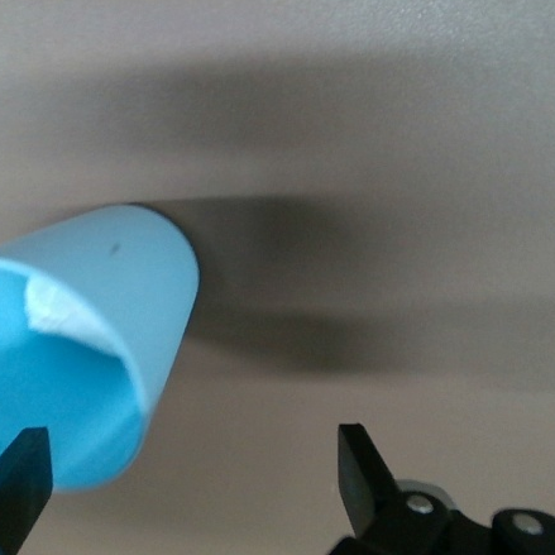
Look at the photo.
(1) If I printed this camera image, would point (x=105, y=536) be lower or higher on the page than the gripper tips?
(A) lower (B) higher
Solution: A
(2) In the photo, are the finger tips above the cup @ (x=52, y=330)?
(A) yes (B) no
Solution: B
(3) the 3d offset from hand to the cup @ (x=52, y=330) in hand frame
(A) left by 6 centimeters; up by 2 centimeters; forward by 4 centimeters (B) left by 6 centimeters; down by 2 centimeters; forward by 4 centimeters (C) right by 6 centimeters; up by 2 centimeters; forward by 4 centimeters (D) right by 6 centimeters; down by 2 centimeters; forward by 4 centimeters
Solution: A
